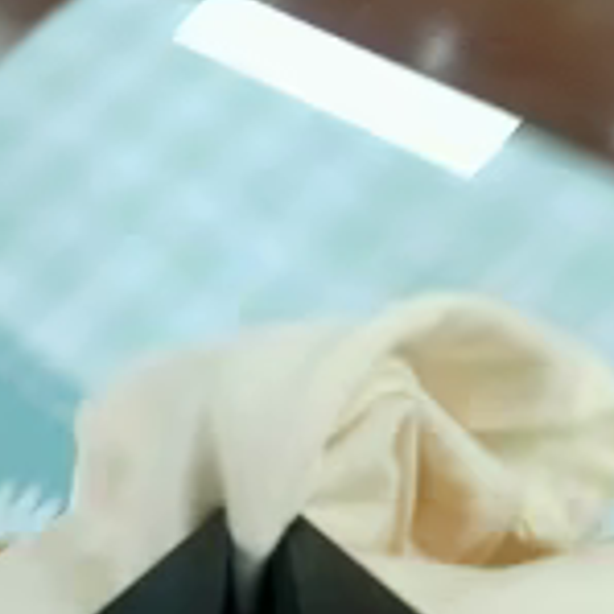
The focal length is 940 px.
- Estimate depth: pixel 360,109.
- 713 millimetres.
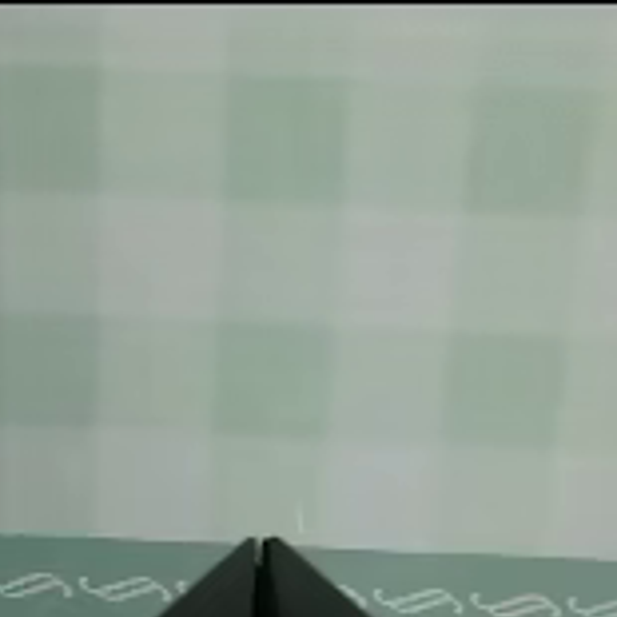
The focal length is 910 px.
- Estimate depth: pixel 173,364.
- 325 millimetres.
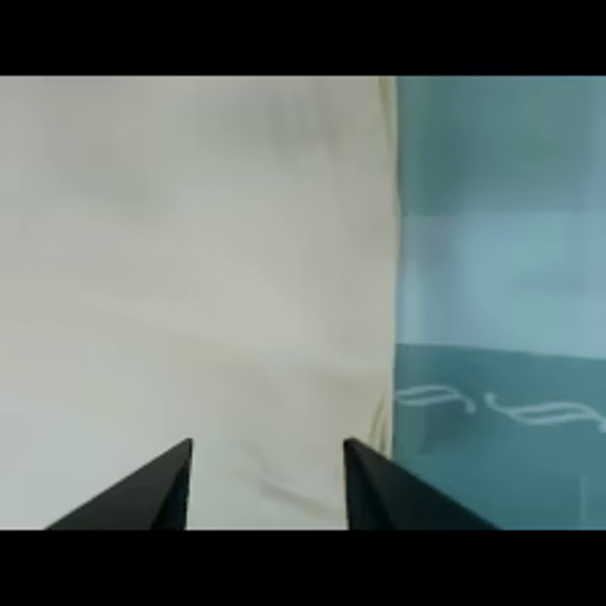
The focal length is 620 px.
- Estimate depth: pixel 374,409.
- 223 millimetres.
